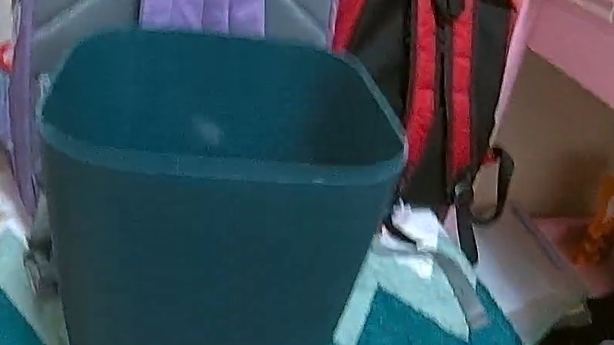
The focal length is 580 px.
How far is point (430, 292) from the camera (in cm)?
67.9
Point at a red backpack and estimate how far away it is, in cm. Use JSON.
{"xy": [426, 21], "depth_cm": 66.9}
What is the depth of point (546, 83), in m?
0.871
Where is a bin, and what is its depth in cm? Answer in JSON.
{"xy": [221, 181], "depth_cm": 28.7}
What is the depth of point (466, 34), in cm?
68.6
